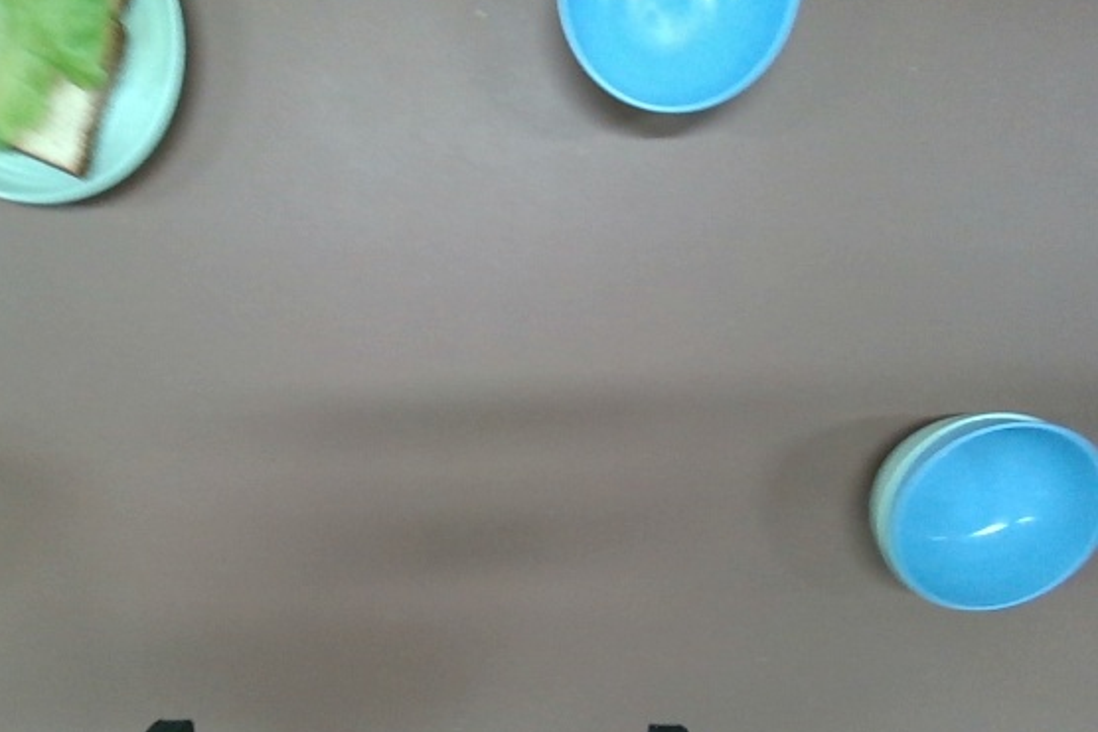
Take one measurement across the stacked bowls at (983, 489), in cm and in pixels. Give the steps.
Actual size: about 13.2 cm
Edge pixels: (983, 413), (983, 610)
Apparent size = 610 - 413 = 197 px
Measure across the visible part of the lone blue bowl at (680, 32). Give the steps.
Actual size: about 12.3 cm
Edge pixels: (567, 42), (784, 42)
Apparent size = 784 - 567 = 217 px
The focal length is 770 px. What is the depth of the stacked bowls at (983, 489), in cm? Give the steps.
Depth = focal length * actual size / apparent size = 770 * 13.2 / 197 = 51.6 cm
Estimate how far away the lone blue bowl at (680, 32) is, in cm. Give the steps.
Depth = focal length * actual size / apparent size = 770 * 12.3 / 217 = 43.6 cm
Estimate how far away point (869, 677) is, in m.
0.594
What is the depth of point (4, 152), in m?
0.493
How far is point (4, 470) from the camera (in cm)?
55.2
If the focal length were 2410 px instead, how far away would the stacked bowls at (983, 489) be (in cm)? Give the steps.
Depth = focal length * actual size / apparent size = 2410 * 13.2 / 197 = 161.5 cm
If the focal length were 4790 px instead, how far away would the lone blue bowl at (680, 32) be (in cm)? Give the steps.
Depth = focal length * actual size / apparent size = 4790 * 12.3 / 217 = 271.5 cm
